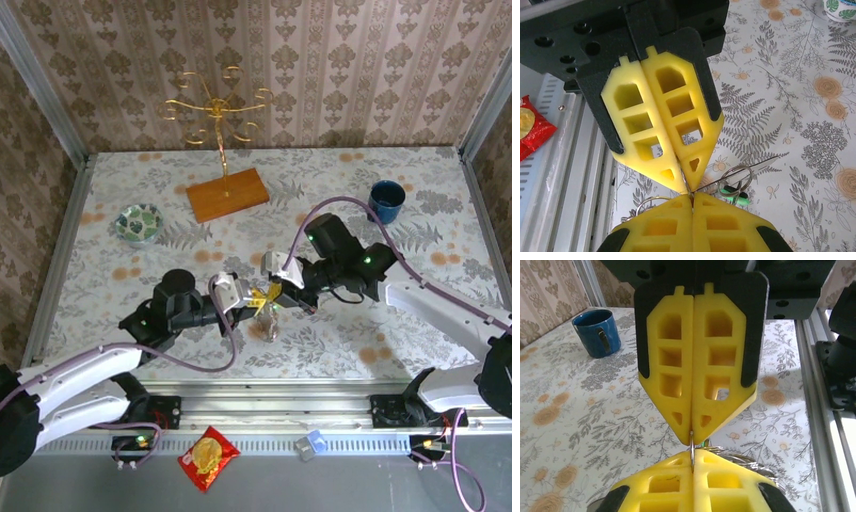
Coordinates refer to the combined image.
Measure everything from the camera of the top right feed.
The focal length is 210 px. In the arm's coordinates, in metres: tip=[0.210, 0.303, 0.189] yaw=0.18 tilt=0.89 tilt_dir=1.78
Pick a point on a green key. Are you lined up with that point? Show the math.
Green key: pixel (737, 190)
Going straight down, the gripper lands at: (697, 217)
Offset right in the image ≈ 0.050 m
Offset up in the image ≈ 0.030 m
Image right, in the arm's axes = (cos(yaw), sin(yaw)) = (cos(0.18), sin(0.18)) = (0.984, 0.179)
Image up, in the arm's axes = (-sin(yaw), cos(yaw)) = (-0.179, 0.984)
Move = offset right × image right + offset up × image up = 0.050 × (0.984, 0.179) + 0.030 × (-0.179, 0.984) = (0.044, 0.038) m
New position = tip + move = (0.210, 0.303) + (0.044, 0.038) = (0.254, 0.341) m
Distance to move = √(0.044² + 0.038²) = 0.058 m
Lined up (within 0.02 m)? 0.058 ≥ 0.02, so no
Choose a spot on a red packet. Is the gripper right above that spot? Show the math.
Red packet: pixel (531, 126)
Going straight down, the gripper lands at: (697, 217)
Offset right in the image ≈ -0.240 m
Offset up in the image ≈ 0.126 m
Image right, in the arm's axes = (cos(yaw), sin(yaw)) = (cos(0.18), sin(0.18)) = (0.984, 0.179)
Image up, in the arm's axes = (-sin(yaw), cos(yaw)) = (-0.179, 0.984)
Move = offset right × image right + offset up × image up = -0.240 × (0.984, 0.179) + 0.126 × (-0.179, 0.984) = (-0.259, 0.081) m
New position = tip + move = (0.210, 0.303) + (-0.259, 0.081) = (-0.049, 0.384) m
Distance to move = √((-0.259)² + 0.081²) = 0.271 m
Lined up (within 0.02 m)? 0.271 ≥ 0.02, so no
